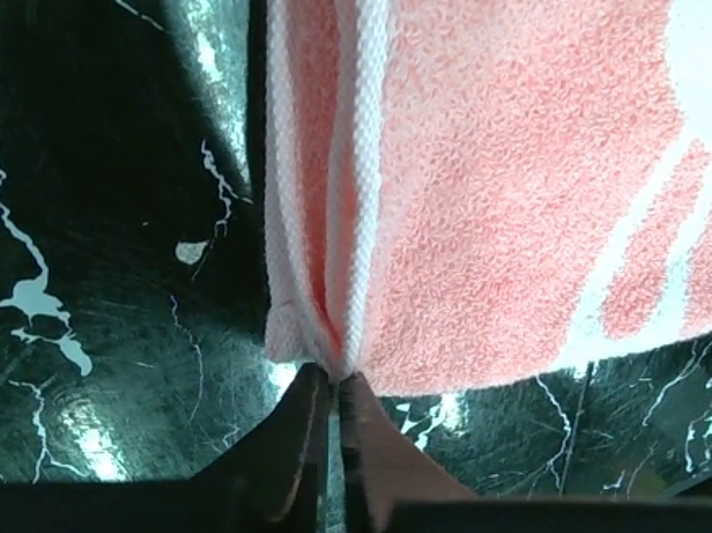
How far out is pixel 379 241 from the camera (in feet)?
0.43

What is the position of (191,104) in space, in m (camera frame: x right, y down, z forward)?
(-0.029, -0.028, 0.112)

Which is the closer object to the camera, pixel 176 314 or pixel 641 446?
pixel 176 314

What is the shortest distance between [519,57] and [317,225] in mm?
52

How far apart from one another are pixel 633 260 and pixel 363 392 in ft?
0.28

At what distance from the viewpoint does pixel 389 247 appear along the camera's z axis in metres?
0.13

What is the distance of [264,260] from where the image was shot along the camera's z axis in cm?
13.6

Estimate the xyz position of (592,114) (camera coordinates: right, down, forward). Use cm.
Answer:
(5.2, -3.3, 14.2)

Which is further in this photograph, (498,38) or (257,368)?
(257,368)

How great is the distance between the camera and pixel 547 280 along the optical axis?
0.15 metres

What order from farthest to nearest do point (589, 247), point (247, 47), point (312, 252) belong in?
point (589, 247)
point (312, 252)
point (247, 47)

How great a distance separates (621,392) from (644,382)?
10mm

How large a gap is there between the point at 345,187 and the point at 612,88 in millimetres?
64

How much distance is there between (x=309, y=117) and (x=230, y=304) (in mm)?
45

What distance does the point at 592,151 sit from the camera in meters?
0.15

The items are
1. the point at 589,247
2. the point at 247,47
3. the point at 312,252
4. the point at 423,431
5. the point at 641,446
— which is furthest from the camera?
the point at 641,446

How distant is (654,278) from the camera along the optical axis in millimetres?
167

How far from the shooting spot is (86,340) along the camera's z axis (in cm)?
12.9

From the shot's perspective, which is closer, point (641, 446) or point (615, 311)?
point (615, 311)

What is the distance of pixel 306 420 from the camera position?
103 mm

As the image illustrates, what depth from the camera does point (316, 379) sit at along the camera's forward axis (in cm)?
12.8

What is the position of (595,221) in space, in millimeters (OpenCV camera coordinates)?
(58, -11, 154)
